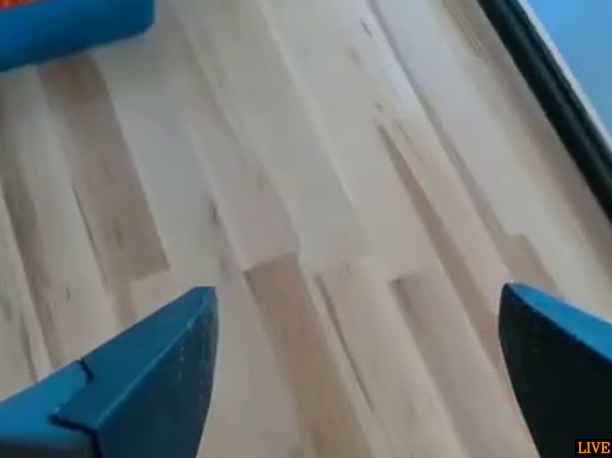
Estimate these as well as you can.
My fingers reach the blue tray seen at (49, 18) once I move 19 centimeters to the left, 4 centimeters up and 31 centimeters forward.
